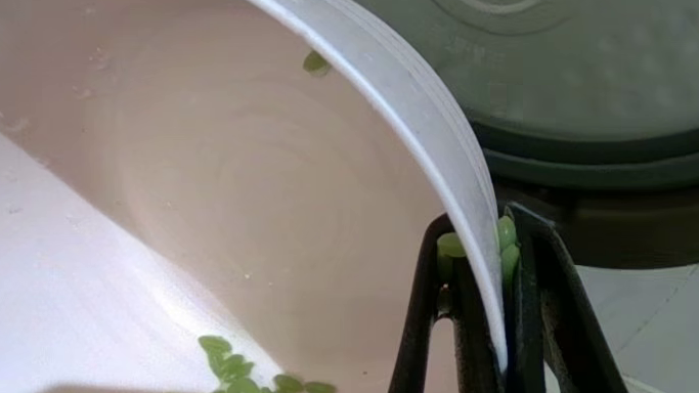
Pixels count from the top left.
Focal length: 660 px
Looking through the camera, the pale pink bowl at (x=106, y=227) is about 20.1 cm away.
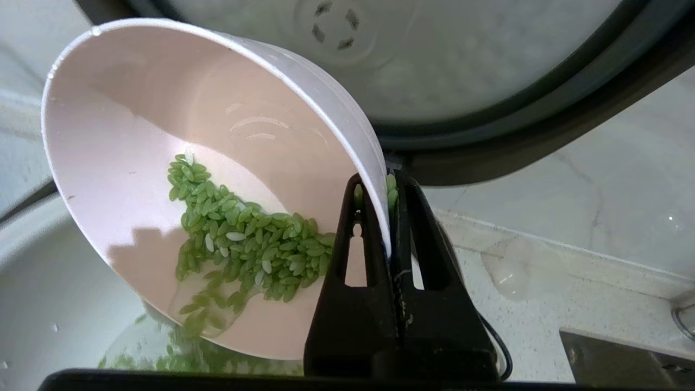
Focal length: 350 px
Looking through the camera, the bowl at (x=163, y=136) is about 18.3 cm away.
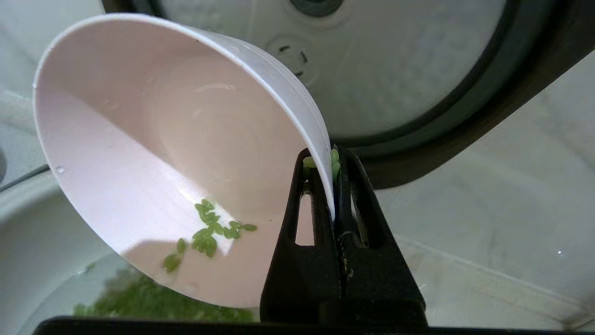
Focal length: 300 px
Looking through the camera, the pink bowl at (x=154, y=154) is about 18.9 cm away.
